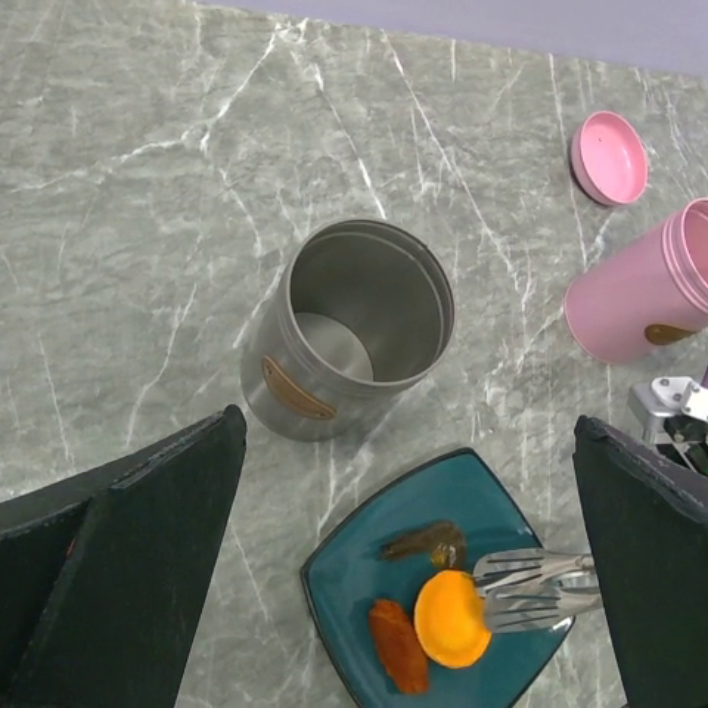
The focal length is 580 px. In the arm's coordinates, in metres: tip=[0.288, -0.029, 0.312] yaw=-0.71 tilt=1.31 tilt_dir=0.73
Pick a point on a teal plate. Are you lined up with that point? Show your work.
Teal plate: pixel (345, 575)
Where the gripper would land, going straight down: (241, 534)
Offset right in the picture ≈ 0.073 m
Offset up in the picture ≈ -0.025 m
Picture right, in the arm's axes = (cos(yaw), sin(yaw)) = (cos(-0.71), sin(-0.71)) = (0.758, -0.652)
Picture up, in the arm's axes = (-sin(yaw), cos(yaw)) = (0.652, 0.758)
Move = offset right × picture right + offset up × picture up = 0.073 × (0.758, -0.652) + (-0.025) × (0.652, 0.758) = (0.039, -0.067) m
Target = tip + move = (0.288, -0.029) + (0.039, -0.067) = (0.327, -0.096) m
Distance to move = √(0.039² + (-0.067)²) = 0.078 m
Lined up (within 0.02 m)? 0.078 ≥ 0.02, so no
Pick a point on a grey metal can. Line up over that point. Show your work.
Grey metal can: pixel (359, 320)
Where the gripper would land, going straight down: (241, 534)
Offset right in the picture ≈ 0.062 m
Offset up in the picture ≈ 0.159 m
Picture right, in the arm's axes = (cos(yaw), sin(yaw)) = (cos(-0.71), sin(-0.71)) = (0.758, -0.652)
Picture up, in the arm's axes = (-sin(yaw), cos(yaw)) = (0.652, 0.758)
Move = offset right × picture right + offset up × picture up = 0.062 × (0.758, -0.652) + 0.159 × (0.652, 0.758) = (0.151, 0.080) m
Target = tip + move = (0.288, -0.029) + (0.151, 0.080) = (0.439, 0.051) m
Distance to move = √(0.151² + 0.080²) = 0.171 m
Lined up before moving (within 0.02 m)? 0.171 ≥ 0.02, so no
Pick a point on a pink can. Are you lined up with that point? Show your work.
Pink can: pixel (673, 283)
Where the gripper would land, going straight down: (241, 534)
Offset right in the picture ≈ 0.308 m
Offset up in the picture ≈ 0.208 m
Picture right, in the arm's axes = (cos(yaw), sin(yaw)) = (cos(-0.71), sin(-0.71)) = (0.758, -0.652)
Picture up, in the arm's axes = (-sin(yaw), cos(yaw)) = (0.652, 0.758)
Move = offset right × picture right + offset up × picture up = 0.308 × (0.758, -0.652) + 0.208 × (0.652, 0.758) = (0.369, -0.043) m
Target = tip + move = (0.288, -0.029) + (0.369, -0.043) = (0.657, -0.072) m
Distance to move = √(0.369² + (-0.043)²) = 0.371 m
Lined up (within 0.02 m)? 0.371 ≥ 0.02, so no
